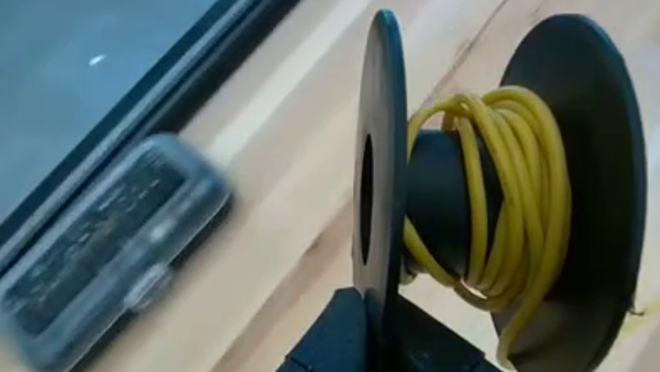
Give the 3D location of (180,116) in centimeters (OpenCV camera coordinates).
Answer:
(-10.7, -4.9, 38.4)

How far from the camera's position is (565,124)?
0.103 m

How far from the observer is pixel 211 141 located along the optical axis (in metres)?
0.373

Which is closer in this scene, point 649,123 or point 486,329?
point 486,329

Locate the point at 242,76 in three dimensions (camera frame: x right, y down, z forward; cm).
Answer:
(-6.5, -8.0, 40.2)

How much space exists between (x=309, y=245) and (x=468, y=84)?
14.3 centimetres

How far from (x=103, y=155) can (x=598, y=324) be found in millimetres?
338

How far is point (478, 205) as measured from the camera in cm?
9.8

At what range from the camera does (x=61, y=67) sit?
189.3cm

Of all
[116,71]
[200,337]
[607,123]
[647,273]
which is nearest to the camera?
[607,123]

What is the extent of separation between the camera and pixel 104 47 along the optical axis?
1.895 meters

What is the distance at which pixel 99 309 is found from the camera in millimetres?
286

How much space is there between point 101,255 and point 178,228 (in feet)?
0.149

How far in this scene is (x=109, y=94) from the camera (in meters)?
1.744

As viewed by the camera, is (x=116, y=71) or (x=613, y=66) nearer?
(x=613, y=66)

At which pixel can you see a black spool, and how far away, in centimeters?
(441,198), 10.1 centimeters

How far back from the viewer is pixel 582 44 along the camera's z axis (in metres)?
0.102

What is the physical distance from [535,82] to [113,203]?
0.878 feet
